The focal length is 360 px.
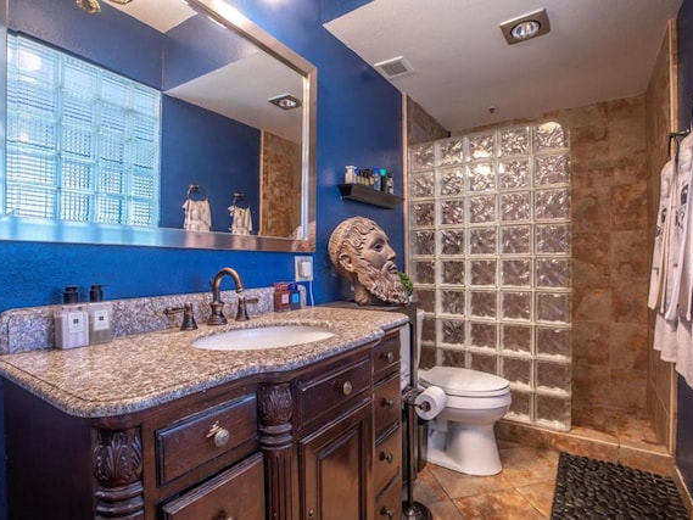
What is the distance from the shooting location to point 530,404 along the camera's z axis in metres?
2.11

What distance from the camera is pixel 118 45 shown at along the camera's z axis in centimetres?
107

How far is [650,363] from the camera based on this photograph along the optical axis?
7.68 ft

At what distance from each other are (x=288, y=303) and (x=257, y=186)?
49 centimetres

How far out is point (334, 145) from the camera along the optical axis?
1900 millimetres

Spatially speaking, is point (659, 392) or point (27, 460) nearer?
point (27, 460)

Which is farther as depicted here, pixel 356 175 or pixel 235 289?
pixel 356 175

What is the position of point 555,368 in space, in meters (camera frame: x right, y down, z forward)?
(1.18, 0.61, 2.03)

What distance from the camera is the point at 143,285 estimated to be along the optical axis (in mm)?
1100

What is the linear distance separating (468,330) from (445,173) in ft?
3.39

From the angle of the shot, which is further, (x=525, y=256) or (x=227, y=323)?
(x=525, y=256)

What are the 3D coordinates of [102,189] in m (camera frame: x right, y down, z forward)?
(-0.67, -0.20, 1.03)

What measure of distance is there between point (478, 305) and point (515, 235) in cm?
48

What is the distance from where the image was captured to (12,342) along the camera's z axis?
85 centimetres

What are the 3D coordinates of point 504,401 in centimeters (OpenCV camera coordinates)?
(80, 71, 182)

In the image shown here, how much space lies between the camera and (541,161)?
205 centimetres

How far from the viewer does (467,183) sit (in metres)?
2.29

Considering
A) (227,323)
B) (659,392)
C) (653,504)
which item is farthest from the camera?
(659,392)

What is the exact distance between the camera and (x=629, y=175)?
8.32ft

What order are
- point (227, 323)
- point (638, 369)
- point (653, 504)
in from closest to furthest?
point (227, 323)
point (653, 504)
point (638, 369)

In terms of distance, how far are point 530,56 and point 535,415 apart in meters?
2.07

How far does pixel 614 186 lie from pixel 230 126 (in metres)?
2.66

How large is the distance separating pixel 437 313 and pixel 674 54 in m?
1.79
